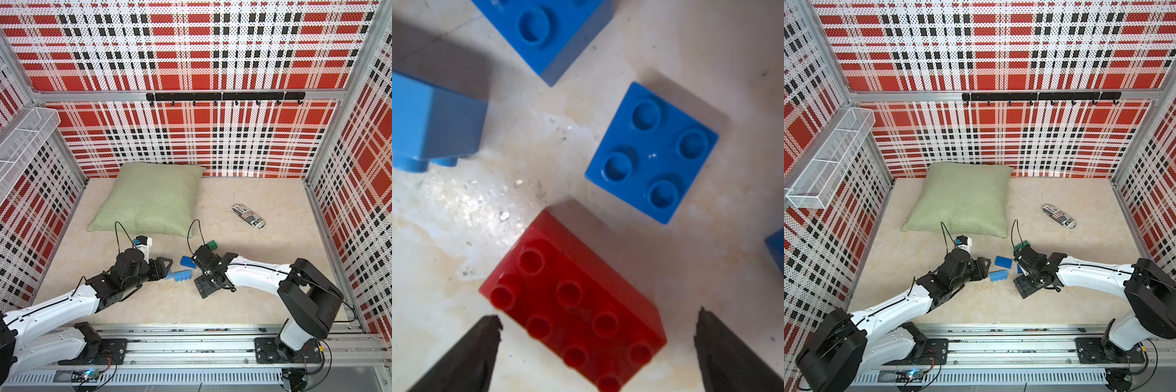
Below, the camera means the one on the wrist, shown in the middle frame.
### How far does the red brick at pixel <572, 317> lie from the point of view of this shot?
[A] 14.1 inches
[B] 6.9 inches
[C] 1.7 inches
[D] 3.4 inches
D

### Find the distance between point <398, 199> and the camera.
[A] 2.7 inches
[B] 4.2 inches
B

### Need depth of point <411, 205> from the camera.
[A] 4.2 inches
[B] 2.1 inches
A

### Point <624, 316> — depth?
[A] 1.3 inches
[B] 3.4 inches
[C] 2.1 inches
B

